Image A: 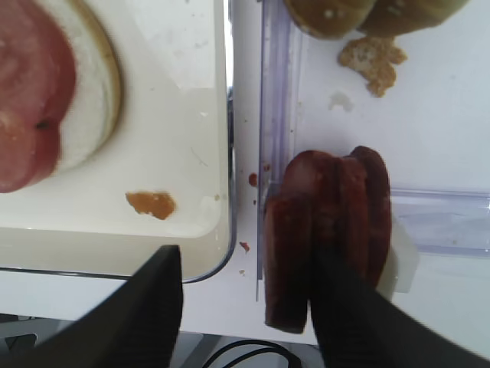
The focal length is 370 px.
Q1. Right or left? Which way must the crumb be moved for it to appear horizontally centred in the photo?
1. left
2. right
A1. 1

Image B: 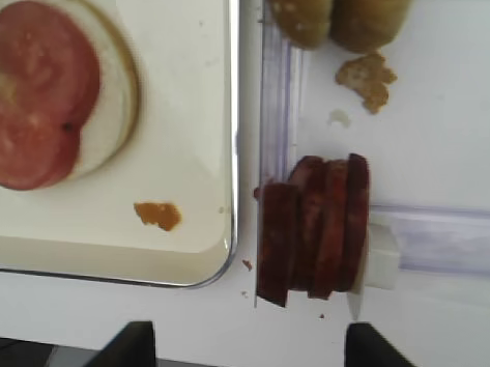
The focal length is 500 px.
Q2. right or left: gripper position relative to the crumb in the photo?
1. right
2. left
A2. 2

